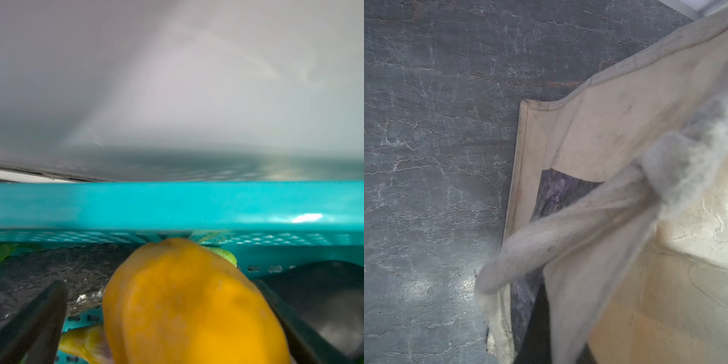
1. Should the hand be moved left or right to match up with the yellow fruit at <190, 302>?
Right.
